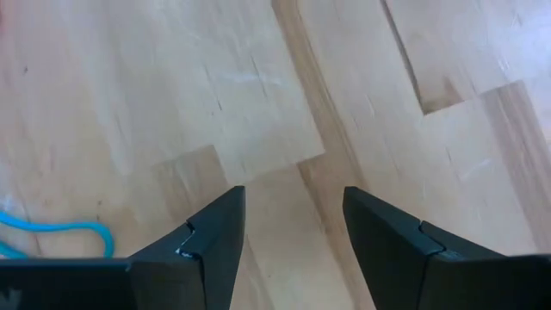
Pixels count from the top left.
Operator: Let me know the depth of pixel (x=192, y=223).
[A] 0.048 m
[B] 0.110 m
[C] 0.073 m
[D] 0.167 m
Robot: C
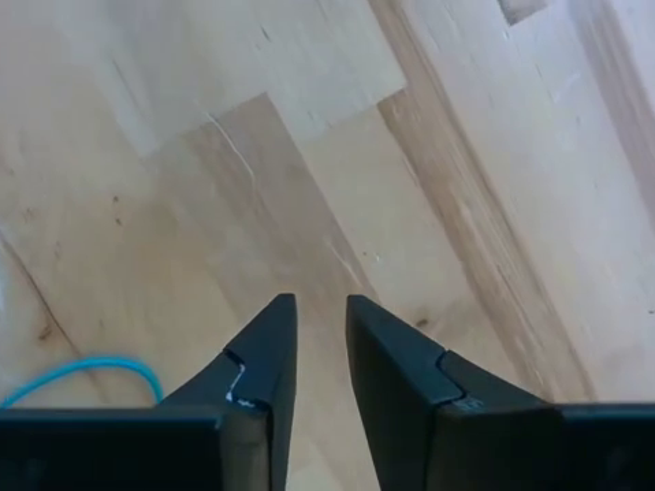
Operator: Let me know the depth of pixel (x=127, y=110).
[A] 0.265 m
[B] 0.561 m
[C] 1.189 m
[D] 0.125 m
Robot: D
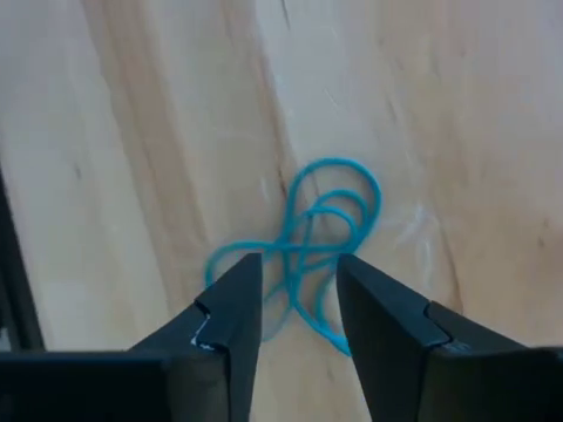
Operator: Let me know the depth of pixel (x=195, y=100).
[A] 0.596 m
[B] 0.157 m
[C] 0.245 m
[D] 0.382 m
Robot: B
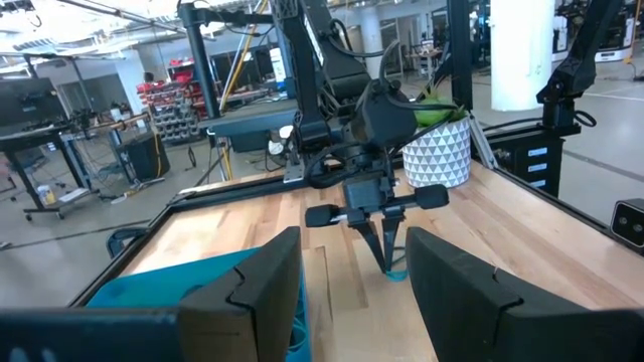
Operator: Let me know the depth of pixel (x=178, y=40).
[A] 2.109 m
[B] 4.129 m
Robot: B
